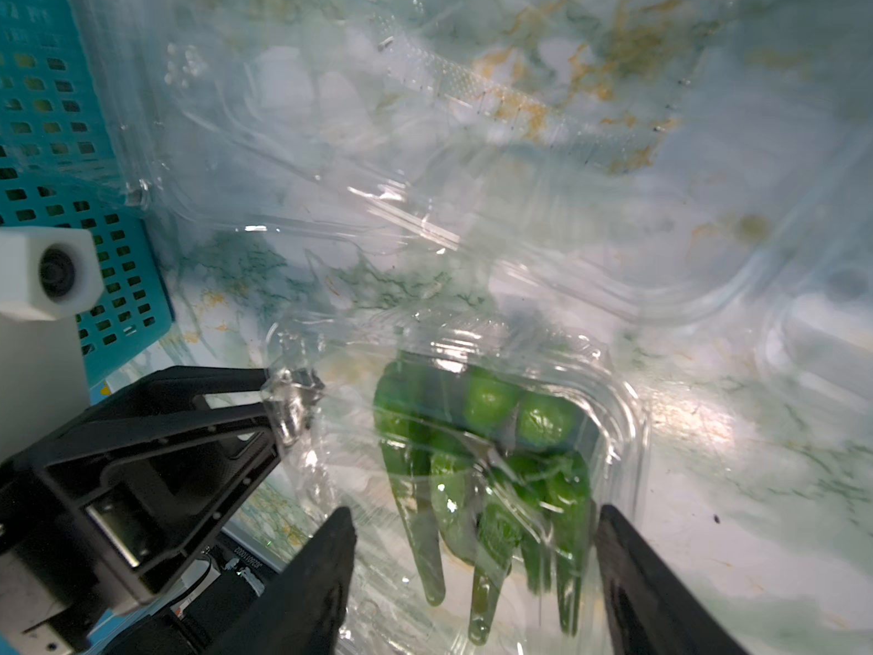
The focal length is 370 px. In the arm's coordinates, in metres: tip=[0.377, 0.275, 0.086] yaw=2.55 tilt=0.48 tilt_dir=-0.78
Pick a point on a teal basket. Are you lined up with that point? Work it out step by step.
Teal basket: at (29, 100)
Going straight down, the gripper lands at: (542, 385)
Error right in the picture ~ -0.293 m
Error up in the picture ~ 0.110 m
Picture right, in the arm's axes = (cos(yaw), sin(yaw)) = (cos(2.55), sin(2.55)) = (-0.830, 0.558)
Picture up, in the arm's axes = (-sin(yaw), cos(yaw)) = (-0.558, -0.830)
Move = error right * picture right + error up * picture up = -0.293 * (-0.830, 0.558) + 0.110 * (-0.558, -0.830) = (0.182, -0.255) m
Goal = tip + move = (0.377, 0.275) + (0.182, -0.255) = (0.559, 0.020) m
Length of the move = sqrt(0.182**2 + (-0.255)**2) = 0.313 m
Lined up (within 0.02 m)? 0.313 >= 0.02, so no
